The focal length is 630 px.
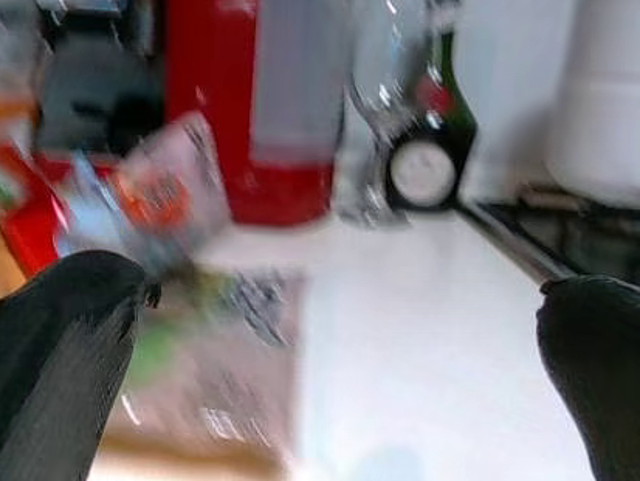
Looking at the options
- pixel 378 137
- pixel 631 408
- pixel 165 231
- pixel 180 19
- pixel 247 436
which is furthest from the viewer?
pixel 378 137

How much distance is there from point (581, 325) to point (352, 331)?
20.3 centimetres

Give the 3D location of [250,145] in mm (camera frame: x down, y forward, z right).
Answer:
(-72, 468, -53)

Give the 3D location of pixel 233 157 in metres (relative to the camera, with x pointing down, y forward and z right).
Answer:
(-0.062, 0.468, -0.066)

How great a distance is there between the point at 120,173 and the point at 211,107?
0.25 metres

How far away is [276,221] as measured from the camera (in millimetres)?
486

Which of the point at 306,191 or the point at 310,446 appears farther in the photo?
the point at 306,191

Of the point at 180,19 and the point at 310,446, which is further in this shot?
the point at 180,19

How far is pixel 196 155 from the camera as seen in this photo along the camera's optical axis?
25.6 centimetres

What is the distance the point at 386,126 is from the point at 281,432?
0.39 meters

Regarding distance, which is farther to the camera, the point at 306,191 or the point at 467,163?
the point at 467,163

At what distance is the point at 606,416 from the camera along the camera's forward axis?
3.41 inches

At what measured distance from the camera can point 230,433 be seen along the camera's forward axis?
0.19m

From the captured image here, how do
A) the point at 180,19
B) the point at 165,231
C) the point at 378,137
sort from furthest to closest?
the point at 378,137, the point at 180,19, the point at 165,231

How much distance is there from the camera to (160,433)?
7.12 inches

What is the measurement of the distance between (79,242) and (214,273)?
8.2 cm

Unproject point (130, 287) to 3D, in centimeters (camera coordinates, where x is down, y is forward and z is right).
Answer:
(0.7, 9.1, -2.8)

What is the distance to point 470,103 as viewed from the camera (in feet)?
2.19

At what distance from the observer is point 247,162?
18.52 inches

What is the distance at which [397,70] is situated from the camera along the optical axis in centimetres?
58.2

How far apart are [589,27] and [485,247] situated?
0.655ft

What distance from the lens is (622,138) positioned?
1.596 ft
